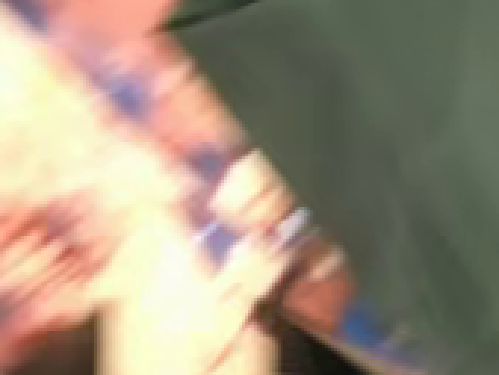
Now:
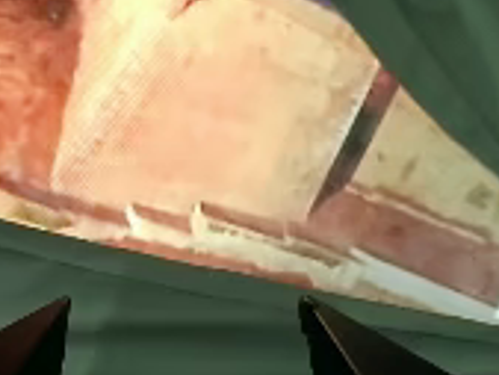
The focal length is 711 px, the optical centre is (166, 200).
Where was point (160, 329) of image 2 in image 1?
out of view
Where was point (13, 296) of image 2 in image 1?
out of view
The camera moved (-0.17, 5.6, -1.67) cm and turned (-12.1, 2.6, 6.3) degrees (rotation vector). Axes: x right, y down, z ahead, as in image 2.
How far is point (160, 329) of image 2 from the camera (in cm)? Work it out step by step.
Match in image 1: out of view, so can't triangulate
Depth ~ 30.8 cm
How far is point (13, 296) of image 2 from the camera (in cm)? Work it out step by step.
Match in image 1: out of view, so can't triangulate
Depth ~ 29.1 cm
